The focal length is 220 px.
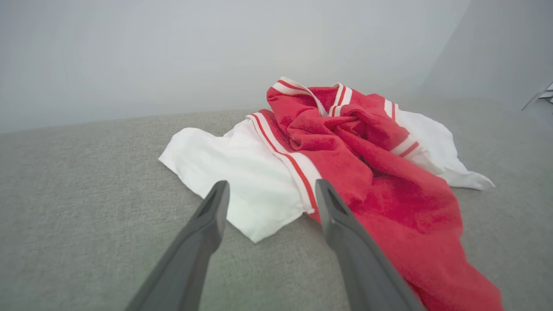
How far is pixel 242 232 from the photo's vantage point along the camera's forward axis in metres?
0.174

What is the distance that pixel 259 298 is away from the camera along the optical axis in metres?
0.146

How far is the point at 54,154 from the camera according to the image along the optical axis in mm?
233

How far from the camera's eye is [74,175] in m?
0.212

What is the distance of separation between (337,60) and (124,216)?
0.414 m

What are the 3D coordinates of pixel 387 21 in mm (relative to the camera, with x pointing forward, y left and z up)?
(394, -209, 253)

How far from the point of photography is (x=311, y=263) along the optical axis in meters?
0.164

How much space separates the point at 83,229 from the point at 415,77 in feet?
2.142

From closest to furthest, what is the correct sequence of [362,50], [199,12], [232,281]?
[232,281]
[199,12]
[362,50]

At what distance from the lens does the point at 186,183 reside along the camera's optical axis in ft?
0.678

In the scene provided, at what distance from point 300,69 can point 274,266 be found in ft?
1.136

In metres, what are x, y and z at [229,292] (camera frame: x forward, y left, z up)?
(0.147, 0.032, -0.093)

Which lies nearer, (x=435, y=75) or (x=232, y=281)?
(x=232, y=281)

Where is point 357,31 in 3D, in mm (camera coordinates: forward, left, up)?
(389, -148, 228)

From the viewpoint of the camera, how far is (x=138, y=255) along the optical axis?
0.161m

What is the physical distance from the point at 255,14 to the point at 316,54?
132 millimetres

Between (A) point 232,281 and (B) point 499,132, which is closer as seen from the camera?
(A) point 232,281

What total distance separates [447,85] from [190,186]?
69.6 cm

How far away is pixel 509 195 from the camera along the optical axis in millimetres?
235

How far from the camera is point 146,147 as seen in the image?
0.812 ft

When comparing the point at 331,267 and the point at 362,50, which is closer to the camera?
the point at 331,267

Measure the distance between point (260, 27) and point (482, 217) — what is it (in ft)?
1.217

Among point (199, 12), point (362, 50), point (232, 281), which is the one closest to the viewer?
point (232, 281)
